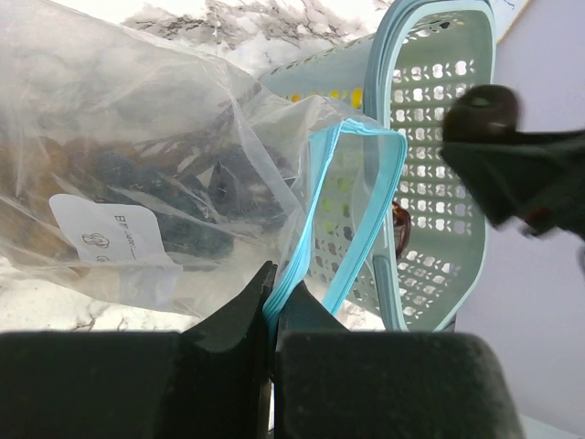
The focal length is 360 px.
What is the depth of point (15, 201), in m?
0.246
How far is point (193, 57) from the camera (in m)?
0.304
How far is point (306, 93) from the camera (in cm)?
29.7
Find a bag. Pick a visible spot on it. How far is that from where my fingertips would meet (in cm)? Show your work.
Where the fingertips would meet: pixel (278, 269), depth ≈ 14.9 cm
Bag: pixel (159, 176), depth ≈ 26.5 cm
Forward = object depth − fingertip depth = 26.5 − 14.9 = 11.6 cm
Right of the fingertips ≈ -9.4 cm
Down from the fingertips ≈ -5.4 cm
Straight-line distance = √(forward² + right² + down²) = √(11.6² + (-9.4)² + (-5.4)²) = 15.9 cm
